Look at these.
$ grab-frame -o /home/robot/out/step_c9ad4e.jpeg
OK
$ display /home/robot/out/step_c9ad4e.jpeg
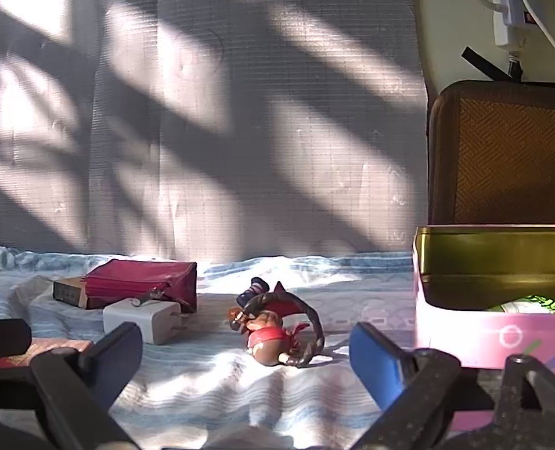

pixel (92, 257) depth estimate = 592 mm
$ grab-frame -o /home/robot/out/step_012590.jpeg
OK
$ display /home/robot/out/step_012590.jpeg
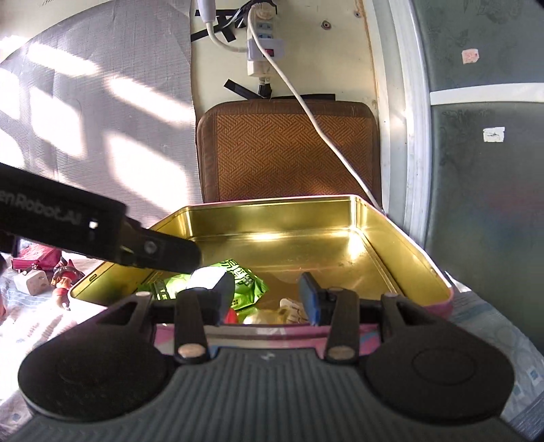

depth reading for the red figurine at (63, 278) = 256 mm
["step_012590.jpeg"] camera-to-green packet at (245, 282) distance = 257 mm
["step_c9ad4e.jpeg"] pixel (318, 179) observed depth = 560 mm
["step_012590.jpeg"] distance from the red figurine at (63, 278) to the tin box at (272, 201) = 347 mm
